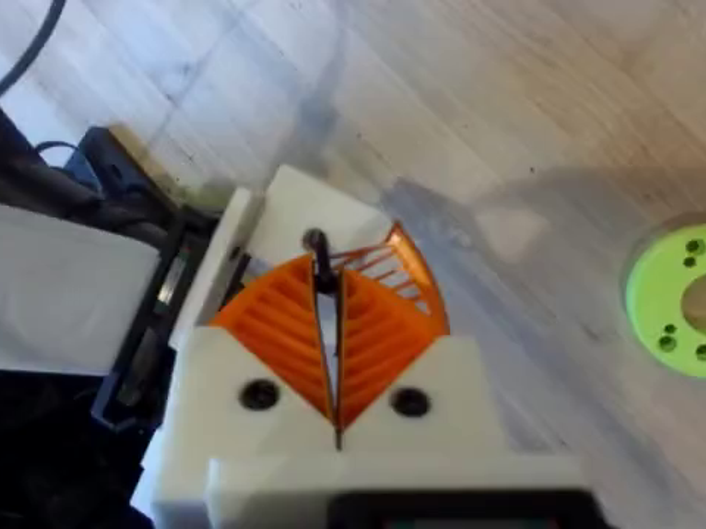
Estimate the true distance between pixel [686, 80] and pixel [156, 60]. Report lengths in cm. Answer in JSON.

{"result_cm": 36.6}

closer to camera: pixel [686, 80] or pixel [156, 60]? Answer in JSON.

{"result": "pixel [686, 80]"}

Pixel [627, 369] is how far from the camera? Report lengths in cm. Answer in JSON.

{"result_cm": 34.7}

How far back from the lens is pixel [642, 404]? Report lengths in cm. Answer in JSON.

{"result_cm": 34.8}

